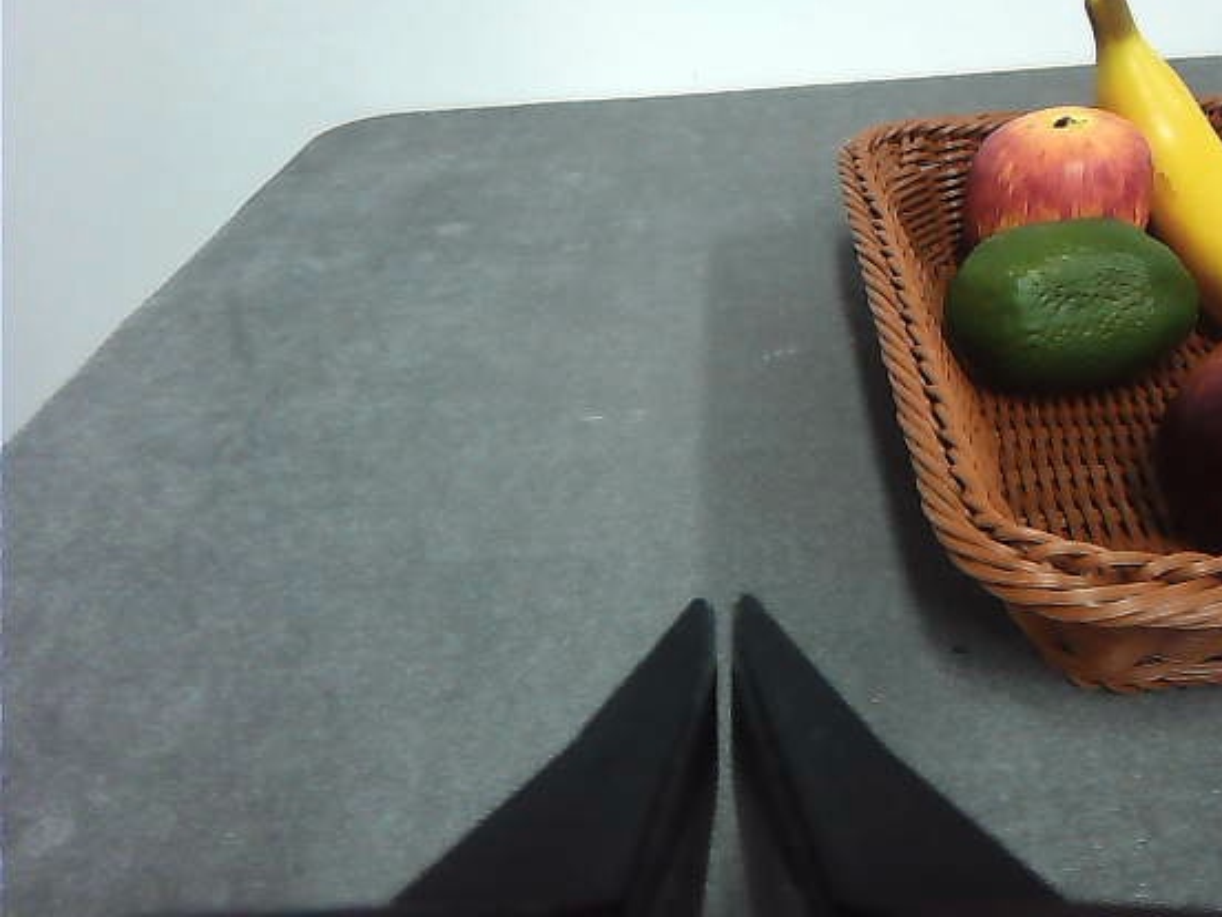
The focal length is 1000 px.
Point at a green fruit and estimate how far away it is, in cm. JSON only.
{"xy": [1074, 302], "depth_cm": 31.6}
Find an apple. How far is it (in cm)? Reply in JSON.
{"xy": [1065, 162], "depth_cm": 36.3}
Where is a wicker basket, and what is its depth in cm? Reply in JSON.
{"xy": [1041, 497], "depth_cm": 30.3}
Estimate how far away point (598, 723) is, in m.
0.091
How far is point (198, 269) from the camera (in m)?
0.508
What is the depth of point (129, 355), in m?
0.436
